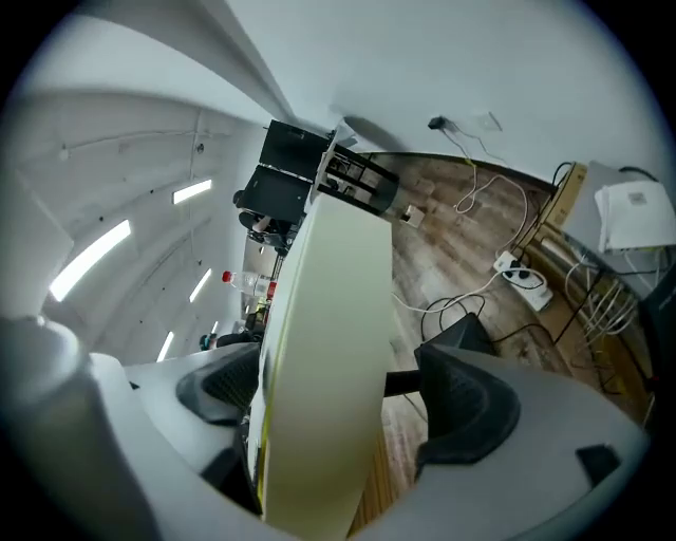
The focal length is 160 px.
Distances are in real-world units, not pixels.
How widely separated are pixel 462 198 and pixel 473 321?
0.67 metres

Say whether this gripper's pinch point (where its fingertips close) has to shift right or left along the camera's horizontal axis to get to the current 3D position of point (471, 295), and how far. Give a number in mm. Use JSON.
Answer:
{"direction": "right", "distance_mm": 605}

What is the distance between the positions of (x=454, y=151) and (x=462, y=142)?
0.536 feet

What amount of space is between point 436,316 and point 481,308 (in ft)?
0.76

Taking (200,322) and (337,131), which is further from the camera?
(200,322)

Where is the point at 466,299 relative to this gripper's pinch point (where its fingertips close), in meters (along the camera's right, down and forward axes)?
(0.590, 0.094, 0.492)

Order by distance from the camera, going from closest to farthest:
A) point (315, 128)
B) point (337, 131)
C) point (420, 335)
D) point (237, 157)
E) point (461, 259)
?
point (461, 259)
point (420, 335)
point (337, 131)
point (315, 128)
point (237, 157)

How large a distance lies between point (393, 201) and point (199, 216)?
4671mm

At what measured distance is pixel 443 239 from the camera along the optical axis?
0.81 m

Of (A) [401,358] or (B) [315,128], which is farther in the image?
(B) [315,128]

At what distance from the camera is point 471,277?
60.4 cm

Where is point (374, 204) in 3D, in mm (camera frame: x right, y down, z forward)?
(426, -721, 1736)

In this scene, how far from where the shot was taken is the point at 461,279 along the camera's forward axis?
2.141ft

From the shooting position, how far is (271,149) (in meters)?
1.00

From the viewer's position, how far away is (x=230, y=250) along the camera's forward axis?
4.79 metres

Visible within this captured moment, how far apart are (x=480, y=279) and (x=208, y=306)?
6604 mm

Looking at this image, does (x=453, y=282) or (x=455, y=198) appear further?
(x=455, y=198)

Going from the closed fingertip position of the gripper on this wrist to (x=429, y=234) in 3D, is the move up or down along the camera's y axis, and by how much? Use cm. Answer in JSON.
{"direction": "up", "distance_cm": 26.1}

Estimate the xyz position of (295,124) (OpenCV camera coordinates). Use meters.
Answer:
(-0.703, -2.392, 2.088)

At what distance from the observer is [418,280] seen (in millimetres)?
901

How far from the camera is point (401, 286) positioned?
102.0 centimetres

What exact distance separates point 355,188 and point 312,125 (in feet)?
4.00

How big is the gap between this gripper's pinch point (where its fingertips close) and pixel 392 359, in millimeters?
998

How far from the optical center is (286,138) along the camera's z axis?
3.189ft

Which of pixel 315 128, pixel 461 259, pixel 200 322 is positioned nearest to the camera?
pixel 461 259

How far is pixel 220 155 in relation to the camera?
9.714ft

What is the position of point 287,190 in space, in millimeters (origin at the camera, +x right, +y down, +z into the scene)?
(-369, -570, 1094)
